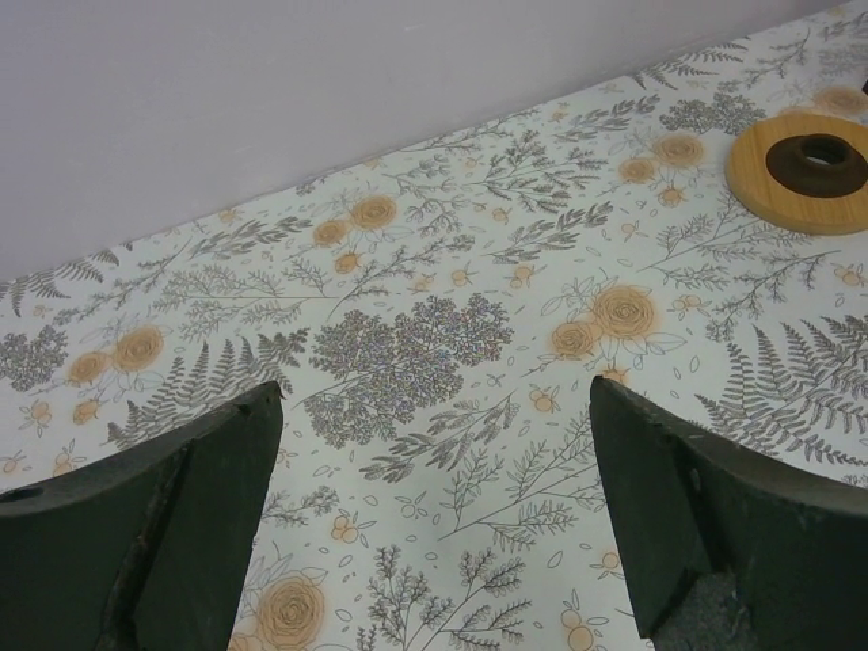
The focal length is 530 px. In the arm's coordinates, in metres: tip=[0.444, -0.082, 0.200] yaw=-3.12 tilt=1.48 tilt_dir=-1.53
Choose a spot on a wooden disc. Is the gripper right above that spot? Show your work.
Wooden disc: at (815, 216)
Spot straight below the gripper: (494, 547)
Error right in the image ≈ 0.243 m
Error up in the image ≈ 0.208 m
Image right, in the arm's axes = (cos(yaw), sin(yaw)) = (cos(-3.12), sin(-3.12)) = (-1.000, -0.022)
Image up, in the arm's axes = (-sin(yaw), cos(yaw)) = (0.022, -1.000)
Move = error right × image right + error up × image up = 0.243 × (-1.000, -0.022) + 0.208 × (0.022, -1.000) = (-0.238, -0.213) m
Target = tip + move = (0.444, -0.082) + (-0.238, -0.213) = (0.206, -0.295) m
Distance to move = √((-0.238)² + (-0.213)²) = 0.319 m
Lined up (within 0.02 m)? 0.319 ≥ 0.02, so no
